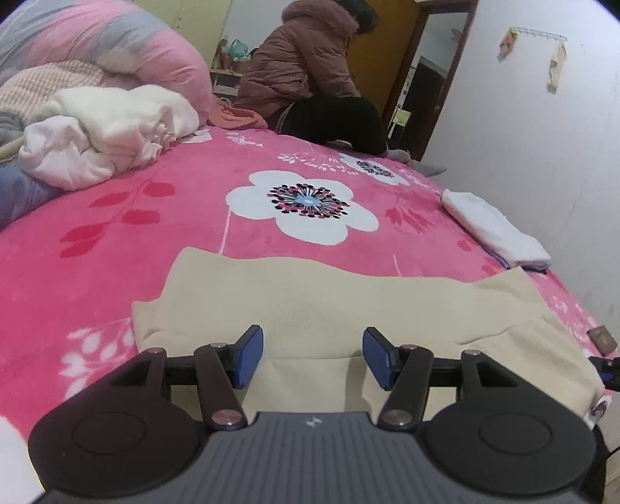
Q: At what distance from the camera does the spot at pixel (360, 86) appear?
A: 84.6 inches
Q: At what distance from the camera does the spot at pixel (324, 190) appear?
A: 20.1 inches
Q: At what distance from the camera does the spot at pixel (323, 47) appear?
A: 30.4 inches
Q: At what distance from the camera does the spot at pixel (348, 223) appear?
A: 16.9 inches
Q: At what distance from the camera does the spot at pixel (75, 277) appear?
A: 7.1 inches
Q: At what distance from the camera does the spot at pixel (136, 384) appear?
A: 2.9 inches
